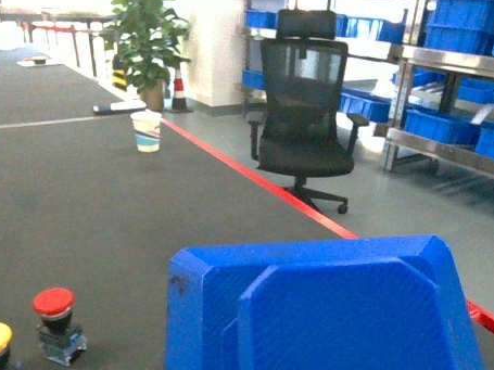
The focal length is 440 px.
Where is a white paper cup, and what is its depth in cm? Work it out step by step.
Position in the image: (149, 130)
Endpoints: (146, 110), (146, 152)
Apparent span = 152 - 110 = 42 px
True span ≈ 10.4 cm
Distance from the camera = focal length · true span / apparent span = 440 · 10.4 / 42 = 109.0 cm
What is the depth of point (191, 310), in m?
0.067
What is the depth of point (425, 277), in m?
0.066
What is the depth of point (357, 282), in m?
0.064
